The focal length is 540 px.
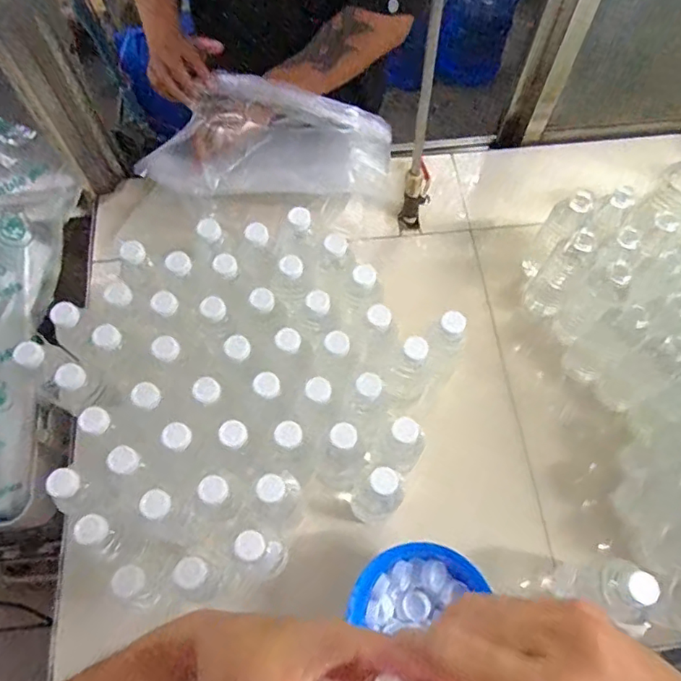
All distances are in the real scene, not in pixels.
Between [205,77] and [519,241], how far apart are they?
0.559 meters

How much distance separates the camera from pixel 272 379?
57.0cm

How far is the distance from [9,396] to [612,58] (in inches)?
40.04

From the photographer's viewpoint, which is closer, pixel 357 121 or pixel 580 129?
pixel 357 121

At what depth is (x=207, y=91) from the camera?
0.843m

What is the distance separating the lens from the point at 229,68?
2.796ft

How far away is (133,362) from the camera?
2.015ft

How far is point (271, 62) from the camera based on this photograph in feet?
2.802

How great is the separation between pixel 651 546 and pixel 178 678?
0.570 m

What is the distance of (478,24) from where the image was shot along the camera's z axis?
2.295m

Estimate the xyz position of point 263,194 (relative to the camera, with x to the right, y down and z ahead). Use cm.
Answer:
(-12.3, -23.4, 86.0)

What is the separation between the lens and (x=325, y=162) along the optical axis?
2.735 ft

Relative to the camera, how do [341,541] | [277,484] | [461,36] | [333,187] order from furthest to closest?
[461,36] > [333,187] > [341,541] > [277,484]

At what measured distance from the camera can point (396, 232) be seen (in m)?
0.872

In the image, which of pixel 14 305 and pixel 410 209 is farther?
pixel 410 209

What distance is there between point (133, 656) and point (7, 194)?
1.872 ft

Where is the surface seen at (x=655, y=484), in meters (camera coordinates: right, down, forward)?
(0.365, 0.167, 0.625)

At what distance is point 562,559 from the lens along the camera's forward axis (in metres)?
0.658

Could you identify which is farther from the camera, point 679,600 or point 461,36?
point 461,36

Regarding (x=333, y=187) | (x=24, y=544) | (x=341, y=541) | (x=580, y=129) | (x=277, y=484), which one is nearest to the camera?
(x=277, y=484)

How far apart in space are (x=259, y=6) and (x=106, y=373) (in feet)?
1.978

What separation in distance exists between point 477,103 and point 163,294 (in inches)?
92.89

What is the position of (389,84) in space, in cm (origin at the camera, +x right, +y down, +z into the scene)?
(10.9, -57.0, 120.1)
